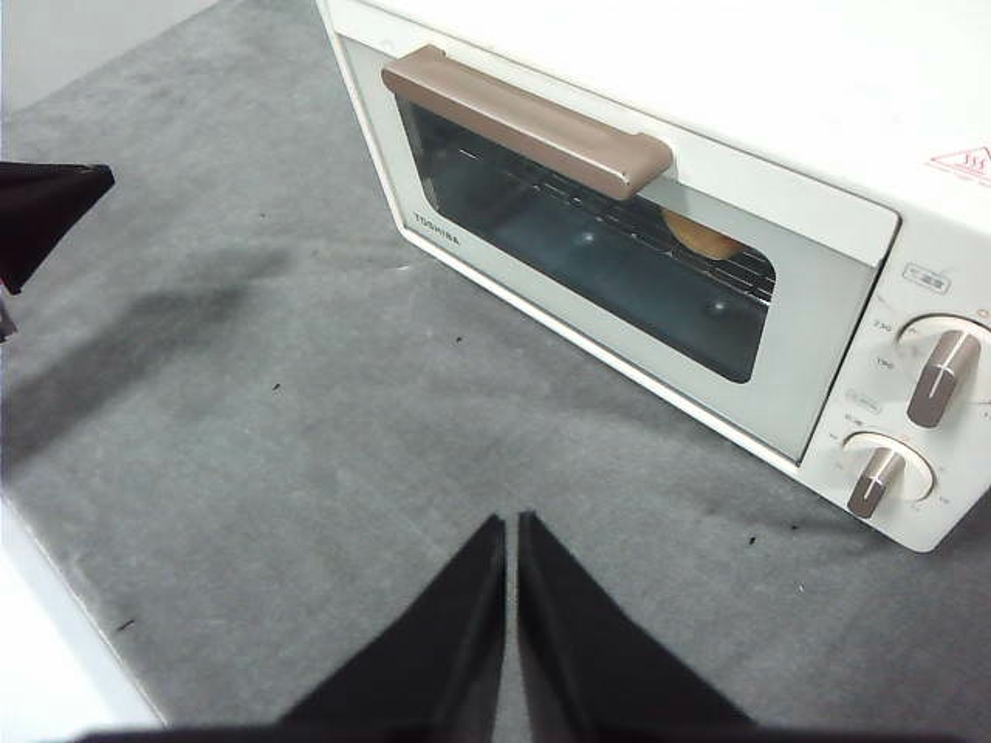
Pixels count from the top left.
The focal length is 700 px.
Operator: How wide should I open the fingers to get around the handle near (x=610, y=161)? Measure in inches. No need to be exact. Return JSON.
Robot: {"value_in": 1}
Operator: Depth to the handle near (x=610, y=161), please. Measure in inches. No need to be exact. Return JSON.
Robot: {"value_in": 10}
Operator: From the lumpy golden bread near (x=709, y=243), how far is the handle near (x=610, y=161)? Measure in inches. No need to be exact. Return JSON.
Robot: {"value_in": 3}
